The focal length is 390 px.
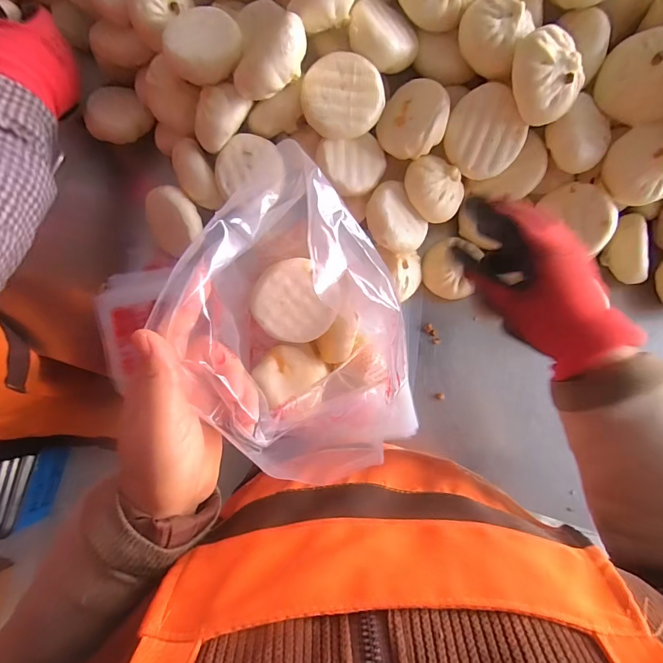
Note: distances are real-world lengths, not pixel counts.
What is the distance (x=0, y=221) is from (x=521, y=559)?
1.462ft

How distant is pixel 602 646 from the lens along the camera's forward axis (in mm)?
148

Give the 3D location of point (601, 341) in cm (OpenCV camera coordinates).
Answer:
(18.1, 0.7, 26.3)

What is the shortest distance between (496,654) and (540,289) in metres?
0.228

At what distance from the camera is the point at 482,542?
0.616 ft

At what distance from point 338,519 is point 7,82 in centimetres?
47.4

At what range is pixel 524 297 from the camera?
0.293 m

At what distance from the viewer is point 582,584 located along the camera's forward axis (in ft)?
0.570

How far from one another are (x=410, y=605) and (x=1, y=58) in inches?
21.06

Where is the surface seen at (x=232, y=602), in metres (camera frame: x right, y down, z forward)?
(-0.043, 0.119, 0.164)

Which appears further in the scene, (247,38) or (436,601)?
(247,38)

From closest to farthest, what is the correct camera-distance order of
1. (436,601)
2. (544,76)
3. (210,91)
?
1. (436,601)
2. (544,76)
3. (210,91)

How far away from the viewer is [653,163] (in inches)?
14.75

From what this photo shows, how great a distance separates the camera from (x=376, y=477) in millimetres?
255

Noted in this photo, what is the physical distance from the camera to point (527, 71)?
35.1cm

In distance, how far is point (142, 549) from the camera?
18.8cm

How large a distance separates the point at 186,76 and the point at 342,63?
155mm

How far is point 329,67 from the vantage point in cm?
38.7

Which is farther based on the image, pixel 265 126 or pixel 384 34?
pixel 265 126

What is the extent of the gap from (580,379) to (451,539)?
15.4 centimetres

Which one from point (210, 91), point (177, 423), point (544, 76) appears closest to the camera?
point (177, 423)

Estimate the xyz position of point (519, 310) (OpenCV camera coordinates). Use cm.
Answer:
(14.1, -1.5, 29.6)
